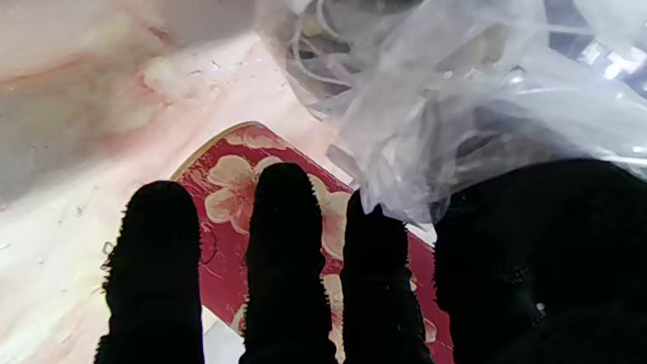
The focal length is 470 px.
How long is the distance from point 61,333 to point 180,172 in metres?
0.10

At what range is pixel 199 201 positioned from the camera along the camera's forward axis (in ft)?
0.79

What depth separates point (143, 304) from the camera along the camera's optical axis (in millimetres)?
106

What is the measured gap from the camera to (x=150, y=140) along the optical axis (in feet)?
0.70

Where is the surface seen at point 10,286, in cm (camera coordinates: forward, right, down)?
(19.4, -11.9, 4.0)

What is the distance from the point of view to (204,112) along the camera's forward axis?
0.23 metres

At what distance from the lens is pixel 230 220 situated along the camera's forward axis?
0.776 feet

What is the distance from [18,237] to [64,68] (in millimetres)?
68

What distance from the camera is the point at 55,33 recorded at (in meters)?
0.14

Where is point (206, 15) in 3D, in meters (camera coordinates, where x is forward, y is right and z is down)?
(0.192, -0.046, -0.067)

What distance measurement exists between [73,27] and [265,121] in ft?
0.51

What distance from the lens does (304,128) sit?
1.201ft

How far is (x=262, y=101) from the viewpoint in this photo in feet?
0.92

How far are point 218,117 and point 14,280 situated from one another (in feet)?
0.36

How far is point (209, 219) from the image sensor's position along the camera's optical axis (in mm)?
239

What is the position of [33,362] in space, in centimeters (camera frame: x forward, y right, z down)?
(24.1, -13.6, 8.5)
